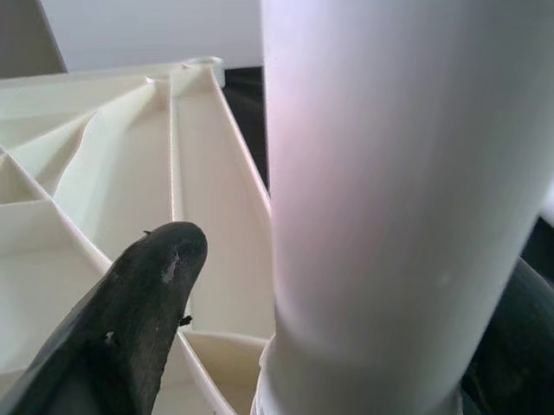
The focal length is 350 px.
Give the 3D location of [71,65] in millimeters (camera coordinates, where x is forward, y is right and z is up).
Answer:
(573, -344, 227)

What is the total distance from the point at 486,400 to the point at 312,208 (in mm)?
49

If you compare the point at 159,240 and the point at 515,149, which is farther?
the point at 159,240

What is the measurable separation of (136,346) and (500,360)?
6.5 centimetres

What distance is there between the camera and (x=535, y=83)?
0.136 feet

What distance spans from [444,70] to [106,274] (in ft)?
0.230

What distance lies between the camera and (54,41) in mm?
555

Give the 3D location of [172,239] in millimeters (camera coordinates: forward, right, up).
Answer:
(82, -25, -9)

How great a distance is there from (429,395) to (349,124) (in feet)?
0.166

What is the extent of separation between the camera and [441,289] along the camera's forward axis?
54mm

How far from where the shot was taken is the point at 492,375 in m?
0.062

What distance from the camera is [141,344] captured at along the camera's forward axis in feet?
0.206

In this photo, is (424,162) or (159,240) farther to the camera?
(159,240)

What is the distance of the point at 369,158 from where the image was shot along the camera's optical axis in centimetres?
4.6

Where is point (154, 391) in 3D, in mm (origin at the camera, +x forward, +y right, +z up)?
(69, -25, -38)

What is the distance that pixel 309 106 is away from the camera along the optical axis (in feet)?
0.166

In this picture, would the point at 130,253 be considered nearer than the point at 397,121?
No

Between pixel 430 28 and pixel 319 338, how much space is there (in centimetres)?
5.1

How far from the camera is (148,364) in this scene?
0.065 m

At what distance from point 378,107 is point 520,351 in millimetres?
49

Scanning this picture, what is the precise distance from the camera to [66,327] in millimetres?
60
